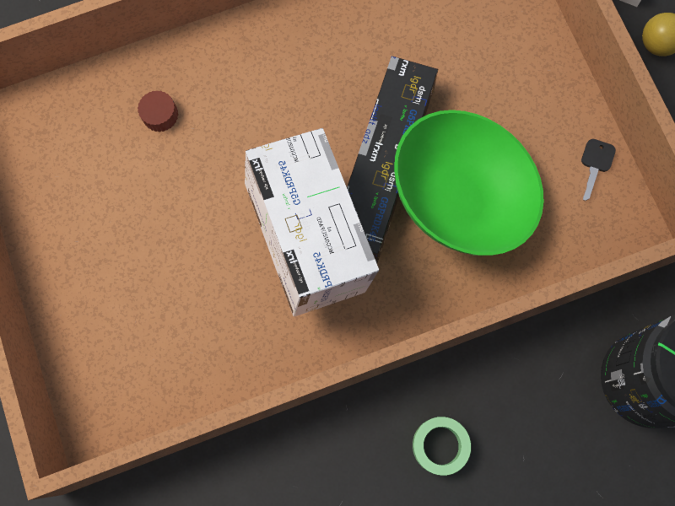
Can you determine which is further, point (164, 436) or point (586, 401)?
point (586, 401)

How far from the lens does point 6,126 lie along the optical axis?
2.561 feet

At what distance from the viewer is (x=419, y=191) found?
0.73 m

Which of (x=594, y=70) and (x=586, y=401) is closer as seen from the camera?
(x=586, y=401)

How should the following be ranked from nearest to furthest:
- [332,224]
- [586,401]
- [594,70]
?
[332,224] < [586,401] < [594,70]

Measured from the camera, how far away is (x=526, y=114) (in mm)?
769

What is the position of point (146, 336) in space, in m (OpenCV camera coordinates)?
(-0.172, 0.075, 0.729)

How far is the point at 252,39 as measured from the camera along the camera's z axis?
795 mm

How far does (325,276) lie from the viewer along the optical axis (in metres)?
0.62

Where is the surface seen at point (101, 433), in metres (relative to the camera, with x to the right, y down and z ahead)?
(-0.207, 0.158, 0.710)

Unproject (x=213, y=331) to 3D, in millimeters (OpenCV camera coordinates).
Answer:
(-111, 70, 729)

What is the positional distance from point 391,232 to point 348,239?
0.394 feet

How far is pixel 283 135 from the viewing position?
0.77 m

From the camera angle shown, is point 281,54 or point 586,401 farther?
point 281,54

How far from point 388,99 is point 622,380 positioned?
1.033 feet

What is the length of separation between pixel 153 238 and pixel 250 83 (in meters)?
0.18

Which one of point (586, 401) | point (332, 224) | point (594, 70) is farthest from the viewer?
point (594, 70)

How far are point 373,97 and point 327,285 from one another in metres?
0.24

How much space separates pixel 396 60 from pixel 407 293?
0.21 m

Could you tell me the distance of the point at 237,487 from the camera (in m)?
0.70

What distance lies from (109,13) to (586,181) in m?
0.47

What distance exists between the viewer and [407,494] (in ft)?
2.28

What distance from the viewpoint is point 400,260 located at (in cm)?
73.9
